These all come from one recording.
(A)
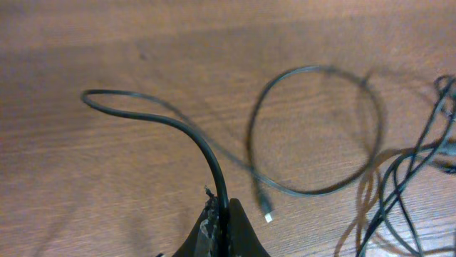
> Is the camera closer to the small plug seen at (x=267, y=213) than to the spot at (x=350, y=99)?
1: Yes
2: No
1: Yes
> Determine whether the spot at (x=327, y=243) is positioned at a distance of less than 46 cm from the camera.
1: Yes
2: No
1: Yes
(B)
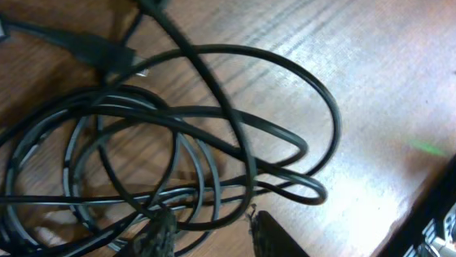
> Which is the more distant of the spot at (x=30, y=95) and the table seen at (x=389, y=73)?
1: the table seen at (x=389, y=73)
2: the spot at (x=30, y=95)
1: the table seen at (x=389, y=73)
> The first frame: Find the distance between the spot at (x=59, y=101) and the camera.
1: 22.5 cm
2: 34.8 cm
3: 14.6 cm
1: 22.5 cm
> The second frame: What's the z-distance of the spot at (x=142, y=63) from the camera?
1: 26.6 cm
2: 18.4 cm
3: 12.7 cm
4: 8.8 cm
3: 12.7 cm
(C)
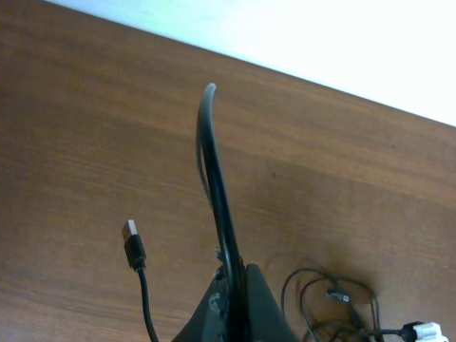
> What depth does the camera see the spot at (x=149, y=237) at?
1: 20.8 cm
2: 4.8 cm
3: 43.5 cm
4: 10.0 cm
3: 43.5 cm
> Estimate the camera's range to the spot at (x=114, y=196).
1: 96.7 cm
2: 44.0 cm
2: 44.0 cm
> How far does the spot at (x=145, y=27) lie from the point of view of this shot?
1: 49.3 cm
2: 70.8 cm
1: 49.3 cm
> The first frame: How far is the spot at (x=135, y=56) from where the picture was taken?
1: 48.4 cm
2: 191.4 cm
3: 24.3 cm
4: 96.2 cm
3: 24.3 cm
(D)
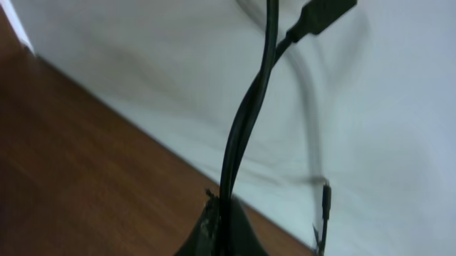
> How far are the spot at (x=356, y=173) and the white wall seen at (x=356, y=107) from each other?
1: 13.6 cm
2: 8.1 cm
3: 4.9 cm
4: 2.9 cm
2: 8.1 cm
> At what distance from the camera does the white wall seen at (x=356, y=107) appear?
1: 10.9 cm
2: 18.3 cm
2: 18.3 cm
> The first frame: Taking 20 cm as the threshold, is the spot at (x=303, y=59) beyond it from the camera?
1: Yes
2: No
1: Yes
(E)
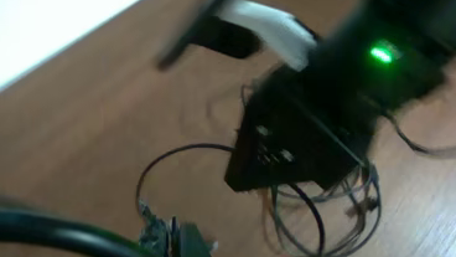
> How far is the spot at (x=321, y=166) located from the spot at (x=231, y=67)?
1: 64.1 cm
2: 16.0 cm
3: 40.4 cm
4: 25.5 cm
3: 40.4 cm
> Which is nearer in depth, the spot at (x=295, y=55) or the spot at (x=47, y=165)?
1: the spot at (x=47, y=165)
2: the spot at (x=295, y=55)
2: the spot at (x=295, y=55)
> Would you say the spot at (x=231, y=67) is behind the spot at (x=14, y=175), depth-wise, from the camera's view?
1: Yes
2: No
1: Yes
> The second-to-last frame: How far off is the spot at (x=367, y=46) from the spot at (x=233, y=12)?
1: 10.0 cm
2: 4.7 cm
1: 10.0 cm
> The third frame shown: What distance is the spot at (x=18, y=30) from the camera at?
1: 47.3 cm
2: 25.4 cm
1: 47.3 cm
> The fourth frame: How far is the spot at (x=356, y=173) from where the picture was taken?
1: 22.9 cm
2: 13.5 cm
1: 22.9 cm
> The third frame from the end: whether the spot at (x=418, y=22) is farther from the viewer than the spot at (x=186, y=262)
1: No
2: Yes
1: No
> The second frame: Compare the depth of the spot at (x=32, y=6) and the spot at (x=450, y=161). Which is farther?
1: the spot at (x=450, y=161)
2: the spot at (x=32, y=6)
1: the spot at (x=450, y=161)
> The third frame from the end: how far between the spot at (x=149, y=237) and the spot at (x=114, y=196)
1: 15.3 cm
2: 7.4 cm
2: 7.4 cm
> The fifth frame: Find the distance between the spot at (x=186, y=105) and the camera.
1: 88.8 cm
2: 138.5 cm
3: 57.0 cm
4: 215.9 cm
3: 57.0 cm
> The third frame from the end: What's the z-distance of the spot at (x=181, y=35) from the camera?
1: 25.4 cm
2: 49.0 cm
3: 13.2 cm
2: 49.0 cm
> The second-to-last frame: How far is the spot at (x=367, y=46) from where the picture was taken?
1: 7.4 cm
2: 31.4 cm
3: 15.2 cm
3: 15.2 cm
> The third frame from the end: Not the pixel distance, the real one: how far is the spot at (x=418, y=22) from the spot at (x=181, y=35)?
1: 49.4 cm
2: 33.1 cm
2: 33.1 cm
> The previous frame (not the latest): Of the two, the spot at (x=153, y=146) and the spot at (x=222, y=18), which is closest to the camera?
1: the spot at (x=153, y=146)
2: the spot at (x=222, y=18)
2: the spot at (x=222, y=18)
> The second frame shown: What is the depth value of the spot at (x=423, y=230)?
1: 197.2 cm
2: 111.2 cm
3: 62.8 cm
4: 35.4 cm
4: 35.4 cm
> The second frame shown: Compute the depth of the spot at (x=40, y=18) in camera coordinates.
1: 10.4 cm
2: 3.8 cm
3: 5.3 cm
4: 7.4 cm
1: 10.4 cm
